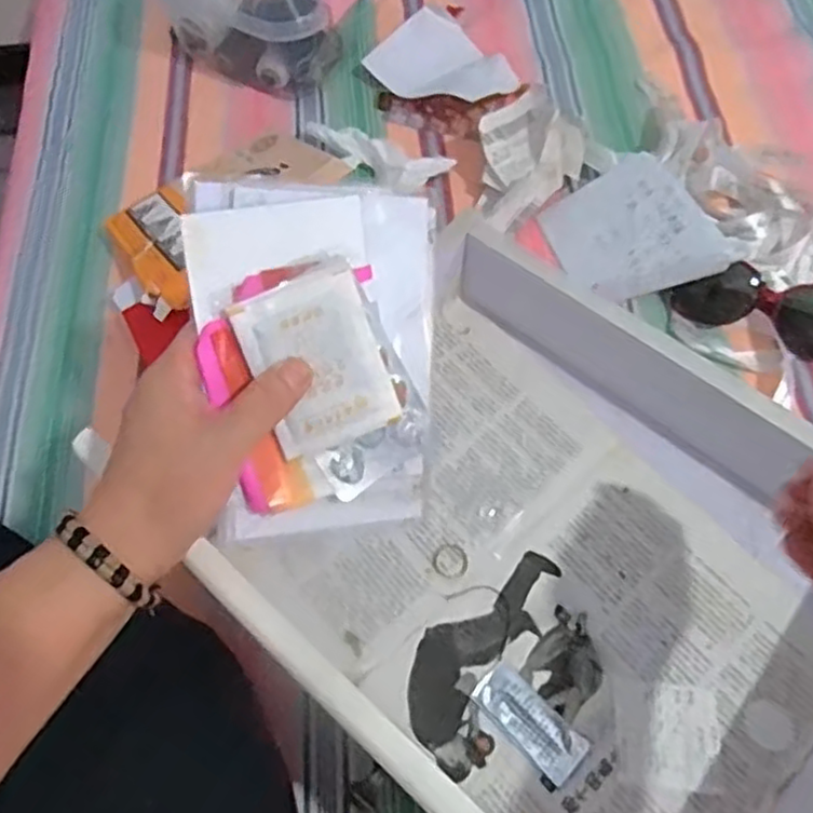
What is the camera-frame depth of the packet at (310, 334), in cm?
35.2
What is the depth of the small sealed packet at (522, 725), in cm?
44.2
